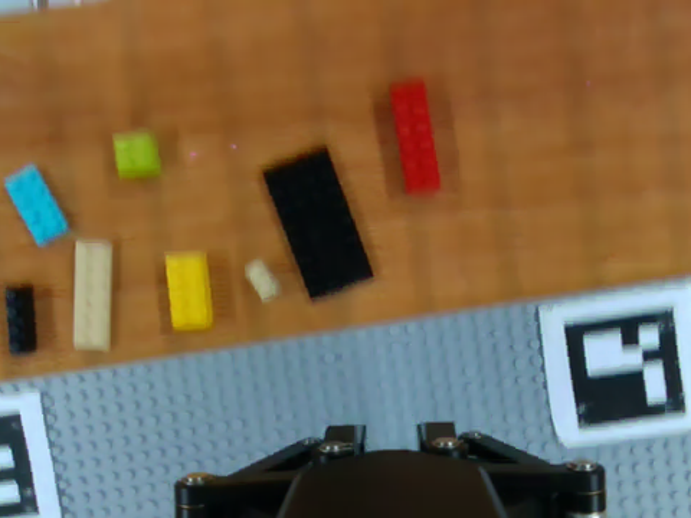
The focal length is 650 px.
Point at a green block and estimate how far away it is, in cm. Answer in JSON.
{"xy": [134, 144], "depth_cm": 32.7}
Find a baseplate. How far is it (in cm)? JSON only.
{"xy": [160, 419], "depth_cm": 33.6}
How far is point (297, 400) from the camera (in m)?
0.332
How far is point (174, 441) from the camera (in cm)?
33.6
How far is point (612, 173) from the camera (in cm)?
32.0
